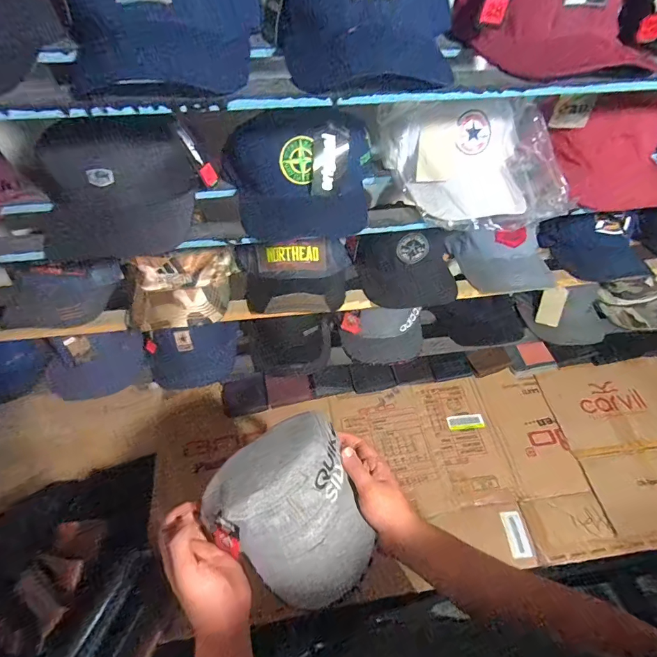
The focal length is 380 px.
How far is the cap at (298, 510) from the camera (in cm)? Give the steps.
Edge pixels: (247, 444), (348, 594)
Real size ≈ 21.6 cm
Size in the image = √((348 - 247)² + (594 - 444)²) = 181 px
Depth = focal length · real size / size in the image = 380 · 21.6 / 181 = 45.3 cm
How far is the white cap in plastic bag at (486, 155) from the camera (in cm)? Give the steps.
Edge pixels: (383, 163), (557, 163)
Real size ≈ 22.8 cm
Size in the image = 557 - 383 = 174 px
Depth = focal length · real size / size in the image = 380 · 22.8 / 174 = 49.8 cm
